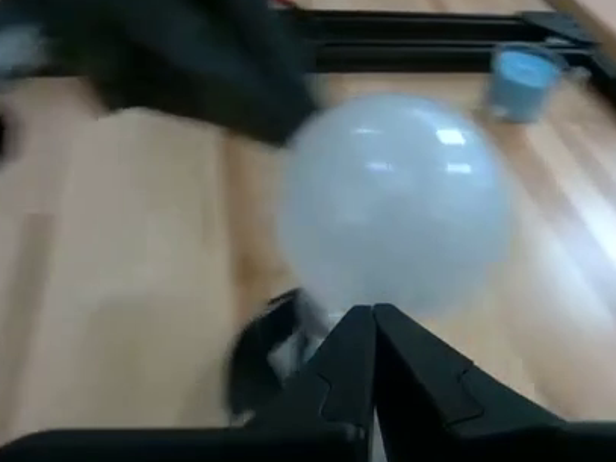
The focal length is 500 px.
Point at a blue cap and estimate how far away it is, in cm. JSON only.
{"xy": [521, 78], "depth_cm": 36.7}
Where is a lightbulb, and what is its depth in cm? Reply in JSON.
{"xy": [397, 221], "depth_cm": 12.2}
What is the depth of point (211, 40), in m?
0.132
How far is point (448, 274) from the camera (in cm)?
12.9
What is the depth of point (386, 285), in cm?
13.0
